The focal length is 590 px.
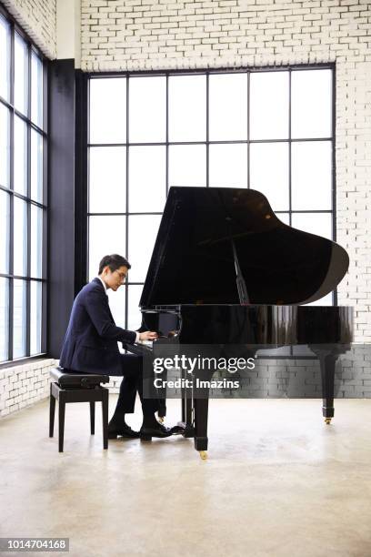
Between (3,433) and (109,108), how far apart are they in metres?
4.00

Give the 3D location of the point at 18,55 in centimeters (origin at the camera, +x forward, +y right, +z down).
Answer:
(583, -166, -221)

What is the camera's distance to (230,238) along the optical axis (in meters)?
4.20

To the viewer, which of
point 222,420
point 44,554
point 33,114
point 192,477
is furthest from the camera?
point 33,114

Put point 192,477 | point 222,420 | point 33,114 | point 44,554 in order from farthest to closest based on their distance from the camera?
point 33,114
point 222,420
point 192,477
point 44,554

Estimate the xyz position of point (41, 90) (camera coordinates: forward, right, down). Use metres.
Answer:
(6.52, -1.60, -2.08)

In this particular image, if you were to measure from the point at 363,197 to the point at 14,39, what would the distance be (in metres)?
3.96

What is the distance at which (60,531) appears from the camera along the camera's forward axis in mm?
2486

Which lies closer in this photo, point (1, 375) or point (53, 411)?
point (53, 411)

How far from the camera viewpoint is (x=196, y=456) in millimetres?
3766

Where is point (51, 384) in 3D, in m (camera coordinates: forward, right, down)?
(4.24, -0.97, 0.76)

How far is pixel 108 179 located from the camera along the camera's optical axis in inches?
271

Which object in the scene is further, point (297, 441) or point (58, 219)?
point (58, 219)

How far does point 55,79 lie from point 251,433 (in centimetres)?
449

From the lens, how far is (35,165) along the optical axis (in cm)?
634

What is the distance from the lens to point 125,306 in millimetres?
6777

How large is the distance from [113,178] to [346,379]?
350 centimetres

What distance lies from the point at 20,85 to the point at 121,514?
180 inches

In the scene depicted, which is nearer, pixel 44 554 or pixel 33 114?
pixel 44 554

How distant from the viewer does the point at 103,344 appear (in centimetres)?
402

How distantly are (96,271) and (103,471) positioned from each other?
365cm

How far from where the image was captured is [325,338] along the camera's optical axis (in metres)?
3.96

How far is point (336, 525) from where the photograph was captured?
256 centimetres
